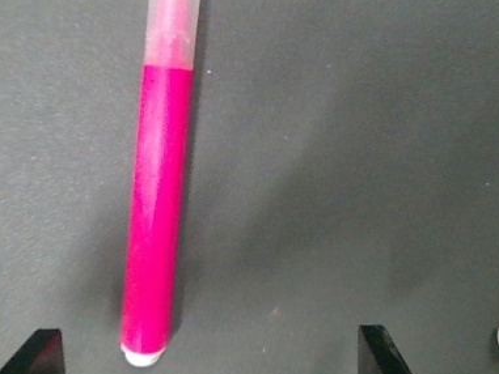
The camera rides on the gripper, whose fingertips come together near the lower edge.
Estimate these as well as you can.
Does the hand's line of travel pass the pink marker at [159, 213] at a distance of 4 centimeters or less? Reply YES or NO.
NO
